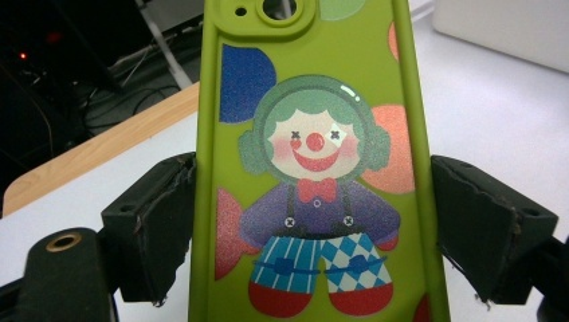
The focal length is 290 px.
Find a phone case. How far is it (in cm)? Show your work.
Location: (314, 251)
Opposite edges: (197, 161), (428, 161)
Size in the image = 428 - 197 = 231 px
True size ≈ 6.7 cm
Distance = focal length * true size / size in the image = 290 * 6.7 / 231 = 8.4 cm
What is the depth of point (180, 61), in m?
1.785
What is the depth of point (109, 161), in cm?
34.8
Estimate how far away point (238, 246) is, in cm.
8.0
